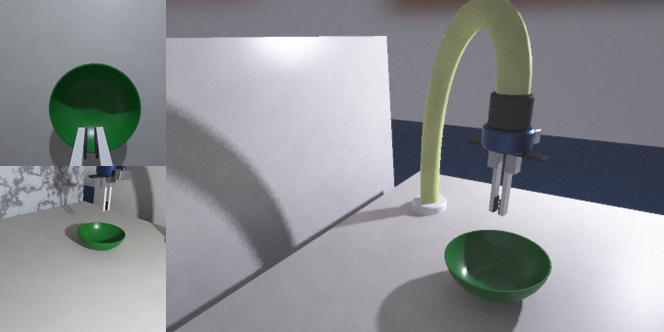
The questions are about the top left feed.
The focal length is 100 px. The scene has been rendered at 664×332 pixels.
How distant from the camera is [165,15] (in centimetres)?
21.1

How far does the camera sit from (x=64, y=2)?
23.8 cm

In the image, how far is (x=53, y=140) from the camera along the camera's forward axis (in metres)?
0.268

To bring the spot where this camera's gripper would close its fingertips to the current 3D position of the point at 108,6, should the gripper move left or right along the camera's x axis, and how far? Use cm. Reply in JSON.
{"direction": "right", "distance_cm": 5.2}

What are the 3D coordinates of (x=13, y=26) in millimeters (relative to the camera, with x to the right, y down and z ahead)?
(-162, -134, 257)

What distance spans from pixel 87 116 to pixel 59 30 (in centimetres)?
21.8

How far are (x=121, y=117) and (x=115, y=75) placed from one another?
101mm

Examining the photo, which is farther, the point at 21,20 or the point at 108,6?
the point at 21,20

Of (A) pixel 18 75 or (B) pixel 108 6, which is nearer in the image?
(B) pixel 108 6

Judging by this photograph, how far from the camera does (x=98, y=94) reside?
9.46 inches

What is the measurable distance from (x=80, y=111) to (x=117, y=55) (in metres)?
0.163

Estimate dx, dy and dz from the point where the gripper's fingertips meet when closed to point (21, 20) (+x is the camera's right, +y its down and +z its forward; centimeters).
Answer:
(-15.3, -20.4, 14.4)

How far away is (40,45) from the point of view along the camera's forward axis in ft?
0.828

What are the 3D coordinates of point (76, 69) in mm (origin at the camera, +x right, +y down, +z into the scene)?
(-12, -26, 189)

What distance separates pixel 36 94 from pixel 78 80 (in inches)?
4.64

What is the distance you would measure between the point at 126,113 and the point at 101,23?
214mm

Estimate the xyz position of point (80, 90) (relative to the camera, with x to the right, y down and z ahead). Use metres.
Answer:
(-0.004, 0.019, 0.243)

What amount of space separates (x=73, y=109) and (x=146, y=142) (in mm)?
207

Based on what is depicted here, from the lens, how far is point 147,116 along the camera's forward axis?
0.767 ft

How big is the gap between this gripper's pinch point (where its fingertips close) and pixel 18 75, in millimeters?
241

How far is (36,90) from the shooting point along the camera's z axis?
26.3 cm

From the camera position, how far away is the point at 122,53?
0.230m

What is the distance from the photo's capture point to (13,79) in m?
0.267
